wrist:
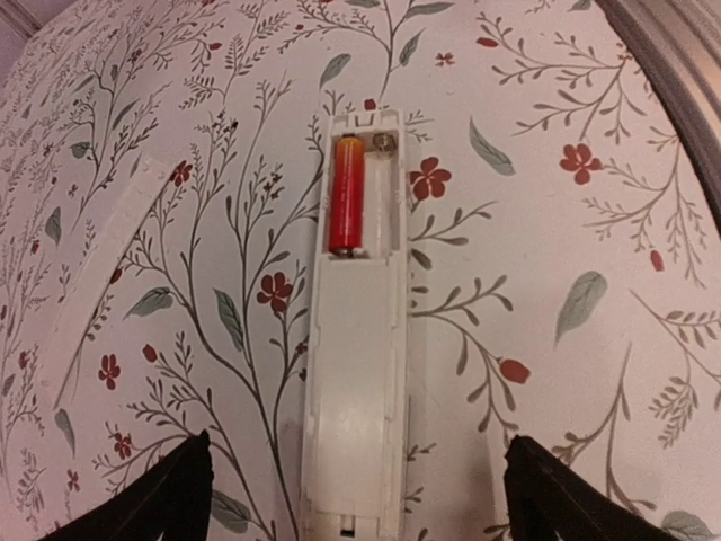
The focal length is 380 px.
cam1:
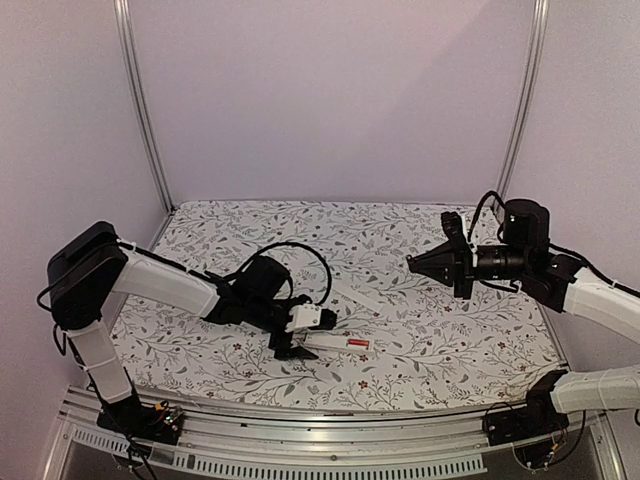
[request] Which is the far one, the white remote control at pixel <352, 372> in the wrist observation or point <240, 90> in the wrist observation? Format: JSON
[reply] {"estimate": "point <240, 90> in the wrist observation"}
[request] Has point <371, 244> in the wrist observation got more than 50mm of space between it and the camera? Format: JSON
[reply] {"estimate": true}
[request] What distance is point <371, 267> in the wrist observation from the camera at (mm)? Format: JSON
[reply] {"estimate_mm": 114}
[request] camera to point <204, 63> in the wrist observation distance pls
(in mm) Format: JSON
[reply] {"estimate_mm": 207}
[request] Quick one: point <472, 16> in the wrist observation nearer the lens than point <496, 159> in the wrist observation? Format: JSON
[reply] {"estimate": false}
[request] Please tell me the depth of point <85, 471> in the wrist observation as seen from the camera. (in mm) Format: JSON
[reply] {"estimate_mm": 139}
